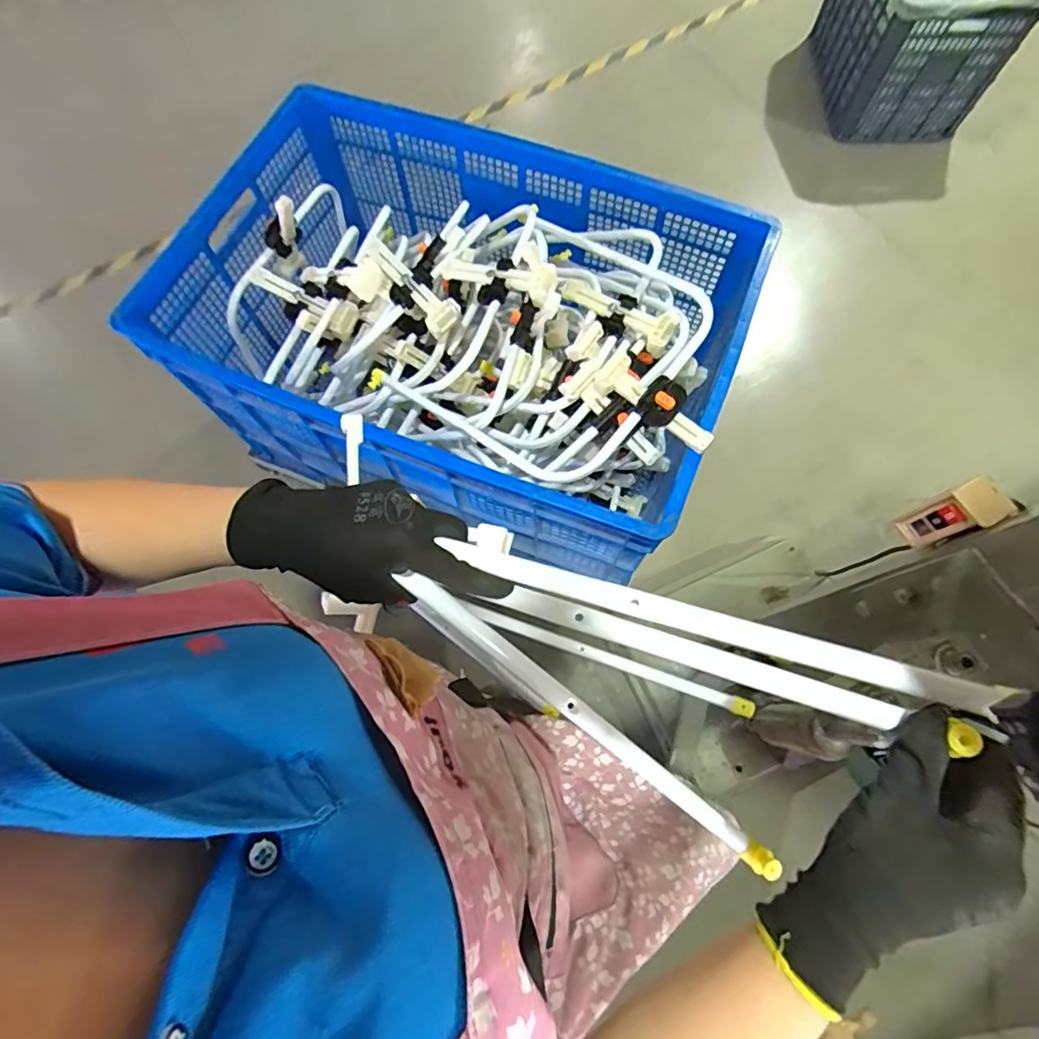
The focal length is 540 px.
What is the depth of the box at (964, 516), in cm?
61.0
